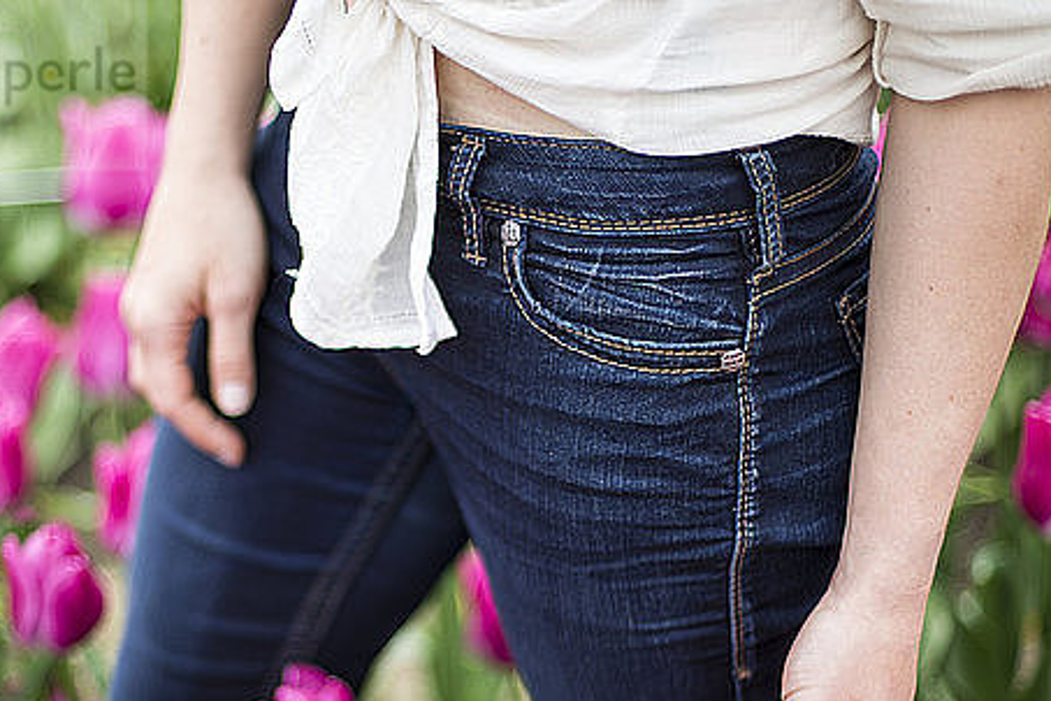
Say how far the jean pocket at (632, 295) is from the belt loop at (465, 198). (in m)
0.085 m
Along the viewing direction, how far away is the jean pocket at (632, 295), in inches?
46.3 in
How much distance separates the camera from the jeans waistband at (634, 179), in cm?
116.0 cm
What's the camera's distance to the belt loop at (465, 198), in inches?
46.8 in
